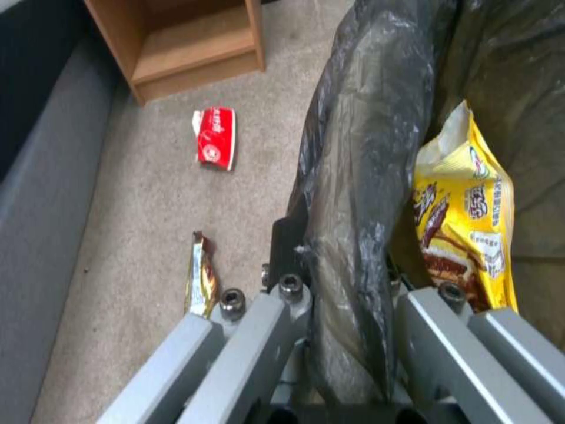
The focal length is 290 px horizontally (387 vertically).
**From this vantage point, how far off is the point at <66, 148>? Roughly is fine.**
0.68 metres

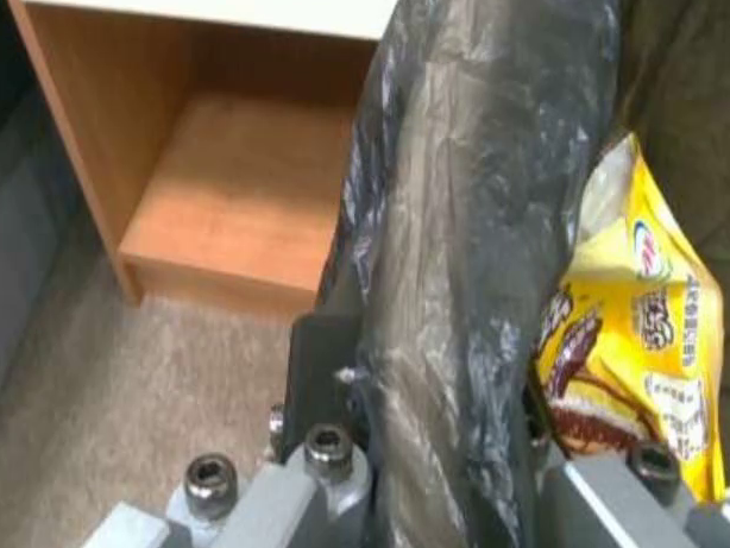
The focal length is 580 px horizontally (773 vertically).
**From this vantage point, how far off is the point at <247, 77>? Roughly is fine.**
0.71 metres

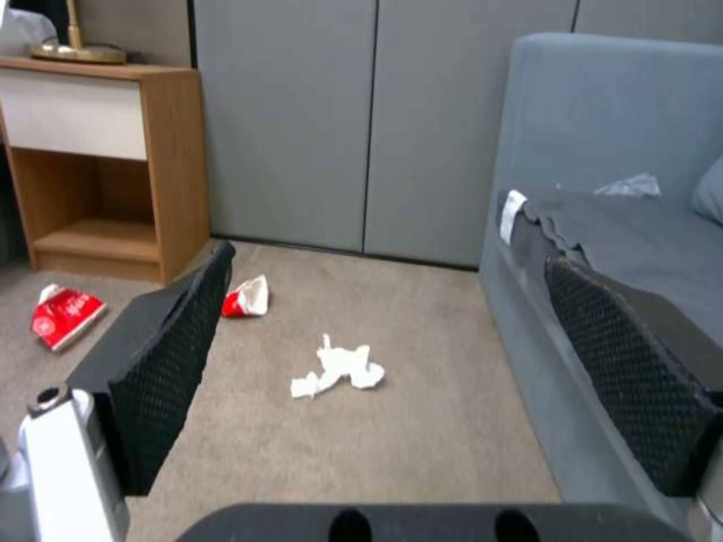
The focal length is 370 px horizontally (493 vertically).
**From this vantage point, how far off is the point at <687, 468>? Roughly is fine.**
0.07 metres

